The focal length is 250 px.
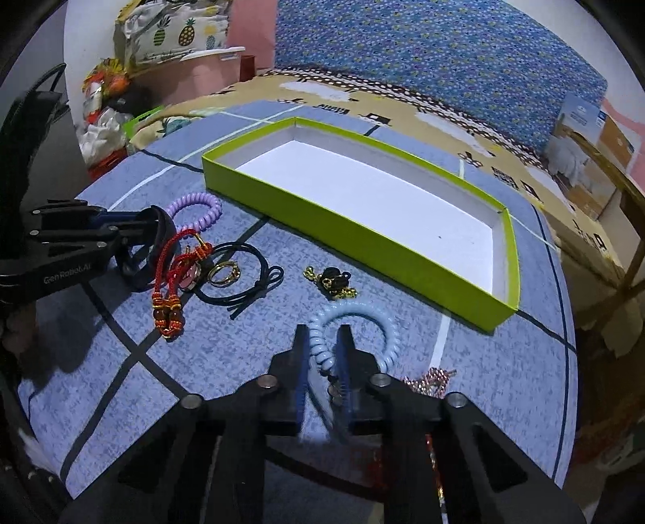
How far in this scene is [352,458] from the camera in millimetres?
98

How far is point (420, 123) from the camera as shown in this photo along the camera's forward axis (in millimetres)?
696

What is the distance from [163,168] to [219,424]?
283 millimetres

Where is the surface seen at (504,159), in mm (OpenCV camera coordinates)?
(709, -426, 688)

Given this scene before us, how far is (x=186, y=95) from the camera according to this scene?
758 millimetres

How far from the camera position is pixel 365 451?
10.1 centimetres

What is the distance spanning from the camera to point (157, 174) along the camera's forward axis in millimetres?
223

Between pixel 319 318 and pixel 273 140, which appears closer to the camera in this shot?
pixel 319 318

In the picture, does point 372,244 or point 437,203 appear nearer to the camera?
point 372,244

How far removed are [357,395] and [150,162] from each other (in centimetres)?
33.0

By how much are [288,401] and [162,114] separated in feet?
2.897

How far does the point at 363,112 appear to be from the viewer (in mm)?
653

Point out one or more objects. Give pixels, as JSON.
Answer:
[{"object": "pale blue coil tie", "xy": [355, 323]}]

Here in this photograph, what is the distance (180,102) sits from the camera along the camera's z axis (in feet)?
2.548

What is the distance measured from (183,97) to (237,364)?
117.3 centimetres

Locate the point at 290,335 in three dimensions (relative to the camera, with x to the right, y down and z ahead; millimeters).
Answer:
(-17, 37, 137)

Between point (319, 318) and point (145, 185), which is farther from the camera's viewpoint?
point (145, 185)

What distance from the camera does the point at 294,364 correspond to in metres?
0.087
